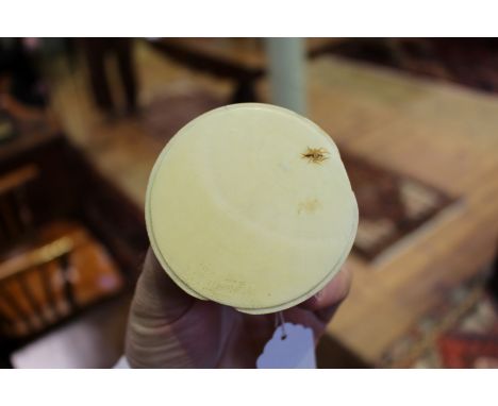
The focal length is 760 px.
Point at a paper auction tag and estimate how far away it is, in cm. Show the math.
Location: (288, 348)
Endpoints: (256, 360), (312, 339)
Size in the image = sqrt((312 - 256)**2 + (360 - 339)**2) = 60 px
Physical size ~ 2.2 cm
Depth = focal length * physical size / size in the image = 760 * 2.2 / 60 = 27.9 cm
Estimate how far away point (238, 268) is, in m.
0.249
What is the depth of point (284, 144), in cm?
25.6
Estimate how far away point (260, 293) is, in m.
0.250
